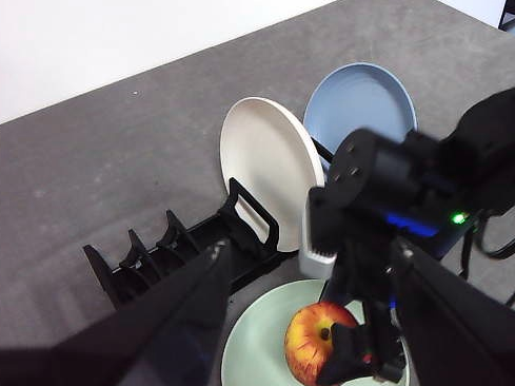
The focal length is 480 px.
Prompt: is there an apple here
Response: Yes.

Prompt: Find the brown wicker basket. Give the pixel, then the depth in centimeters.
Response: Brown wicker basket not found.

